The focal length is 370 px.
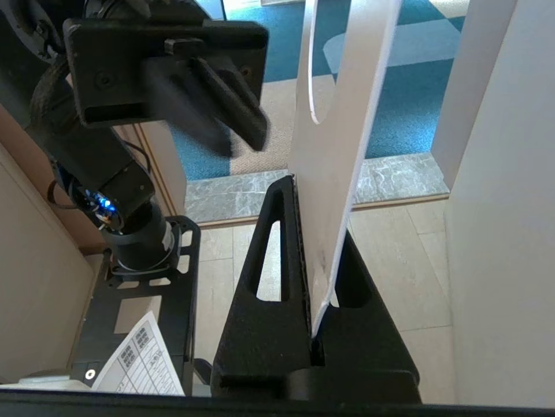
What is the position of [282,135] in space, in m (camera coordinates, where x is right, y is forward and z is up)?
(0.017, 1.638, 0.318)

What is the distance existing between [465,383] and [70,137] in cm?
92.9

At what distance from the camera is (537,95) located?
2.192 ft

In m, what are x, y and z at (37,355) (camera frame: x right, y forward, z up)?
(-0.615, 0.919, -0.377)

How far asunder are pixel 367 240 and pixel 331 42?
1458mm

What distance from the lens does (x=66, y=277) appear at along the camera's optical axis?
1.057 meters

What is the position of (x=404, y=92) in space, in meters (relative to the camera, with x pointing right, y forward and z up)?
(0.598, 1.808, 0.553)

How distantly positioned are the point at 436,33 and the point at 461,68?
3.976 ft

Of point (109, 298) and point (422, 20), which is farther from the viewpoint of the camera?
point (422, 20)

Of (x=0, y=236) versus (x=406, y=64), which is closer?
(x=0, y=236)

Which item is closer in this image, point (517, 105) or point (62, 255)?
point (517, 105)

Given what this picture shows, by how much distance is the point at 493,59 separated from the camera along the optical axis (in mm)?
963

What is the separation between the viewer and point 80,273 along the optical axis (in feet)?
3.681

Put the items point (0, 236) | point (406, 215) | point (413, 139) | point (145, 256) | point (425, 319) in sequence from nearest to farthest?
point (145, 256), point (0, 236), point (425, 319), point (406, 215), point (413, 139)

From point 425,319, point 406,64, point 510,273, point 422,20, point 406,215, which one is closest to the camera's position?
point 510,273

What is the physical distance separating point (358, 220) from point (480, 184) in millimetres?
433

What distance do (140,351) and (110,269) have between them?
0.913 feet

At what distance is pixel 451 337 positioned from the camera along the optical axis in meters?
0.991

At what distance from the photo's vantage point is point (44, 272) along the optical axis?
96.4 centimetres

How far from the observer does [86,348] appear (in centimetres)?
44.4

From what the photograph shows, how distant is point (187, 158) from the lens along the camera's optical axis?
1.597 meters

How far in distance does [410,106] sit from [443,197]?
0.600 m

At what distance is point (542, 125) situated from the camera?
64.0cm
